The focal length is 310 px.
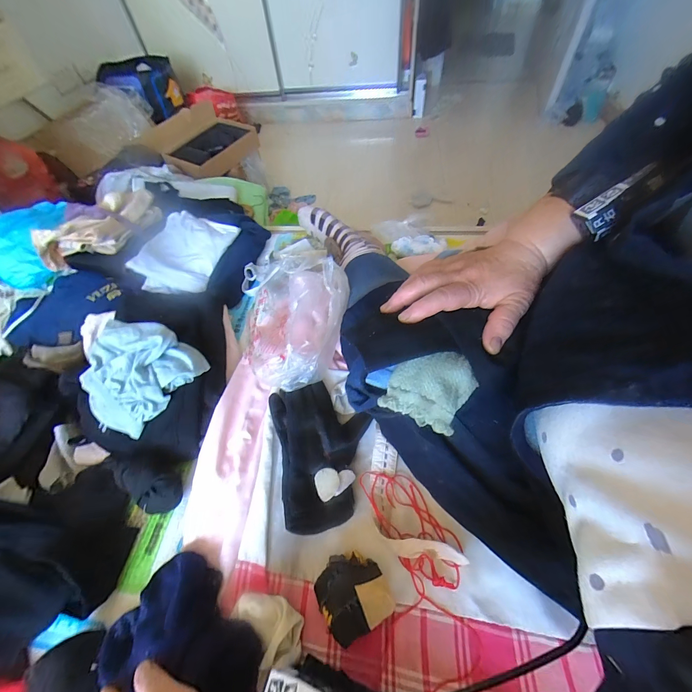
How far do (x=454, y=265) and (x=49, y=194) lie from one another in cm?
153.6

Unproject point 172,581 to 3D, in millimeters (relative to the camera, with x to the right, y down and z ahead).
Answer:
(-208, 282, 375)

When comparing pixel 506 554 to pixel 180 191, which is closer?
pixel 506 554

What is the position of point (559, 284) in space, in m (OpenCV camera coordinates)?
(0.187, -0.054, 0.274)

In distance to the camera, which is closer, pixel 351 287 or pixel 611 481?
pixel 611 481

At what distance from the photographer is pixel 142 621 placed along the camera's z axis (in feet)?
1.181

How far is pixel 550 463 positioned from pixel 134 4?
274.9 centimetres

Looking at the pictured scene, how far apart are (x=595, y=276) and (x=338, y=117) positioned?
88.55 inches

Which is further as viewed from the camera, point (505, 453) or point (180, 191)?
point (180, 191)

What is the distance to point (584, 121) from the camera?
183.2cm

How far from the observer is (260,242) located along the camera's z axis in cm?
76.5

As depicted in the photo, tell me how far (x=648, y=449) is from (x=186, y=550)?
0.482 metres

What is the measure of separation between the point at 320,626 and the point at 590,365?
416 millimetres

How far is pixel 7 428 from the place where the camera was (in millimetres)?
481

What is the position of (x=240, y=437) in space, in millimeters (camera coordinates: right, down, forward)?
(-161, 139, 478)

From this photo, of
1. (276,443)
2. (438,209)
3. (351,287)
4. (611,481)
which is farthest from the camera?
(438,209)

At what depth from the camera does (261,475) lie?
1.446 feet

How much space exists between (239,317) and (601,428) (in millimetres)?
635

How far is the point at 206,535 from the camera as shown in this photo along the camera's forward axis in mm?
410

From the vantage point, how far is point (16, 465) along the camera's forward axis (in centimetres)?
47.0

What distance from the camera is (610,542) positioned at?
158 mm

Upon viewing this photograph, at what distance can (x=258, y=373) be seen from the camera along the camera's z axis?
503mm

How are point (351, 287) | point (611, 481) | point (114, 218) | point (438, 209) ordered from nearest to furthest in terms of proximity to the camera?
point (611, 481) → point (351, 287) → point (114, 218) → point (438, 209)
